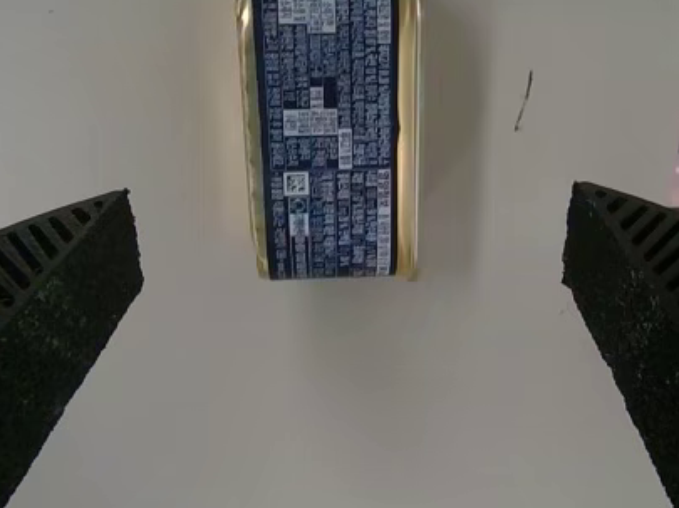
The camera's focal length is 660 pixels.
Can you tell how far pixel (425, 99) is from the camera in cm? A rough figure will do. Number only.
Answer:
24
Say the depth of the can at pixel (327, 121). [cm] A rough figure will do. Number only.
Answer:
18
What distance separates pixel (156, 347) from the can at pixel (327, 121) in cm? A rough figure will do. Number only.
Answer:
13
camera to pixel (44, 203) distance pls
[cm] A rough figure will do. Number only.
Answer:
24
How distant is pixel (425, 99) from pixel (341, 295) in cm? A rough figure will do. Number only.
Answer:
8
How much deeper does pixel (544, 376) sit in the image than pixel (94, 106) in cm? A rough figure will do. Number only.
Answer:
6
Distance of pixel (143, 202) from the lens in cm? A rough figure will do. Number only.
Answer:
25
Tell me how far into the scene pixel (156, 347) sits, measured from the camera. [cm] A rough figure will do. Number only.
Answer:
27
